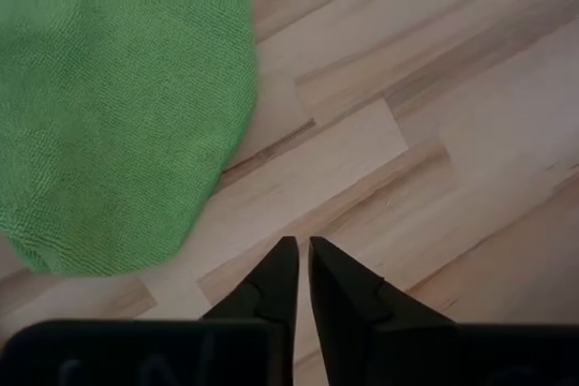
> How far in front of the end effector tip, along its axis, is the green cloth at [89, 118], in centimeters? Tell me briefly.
10.8 centimetres more.
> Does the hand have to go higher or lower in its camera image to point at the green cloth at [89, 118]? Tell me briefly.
Up, in the camera frame.
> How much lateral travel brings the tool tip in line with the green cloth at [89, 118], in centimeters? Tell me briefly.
11.8 centimetres to the left.
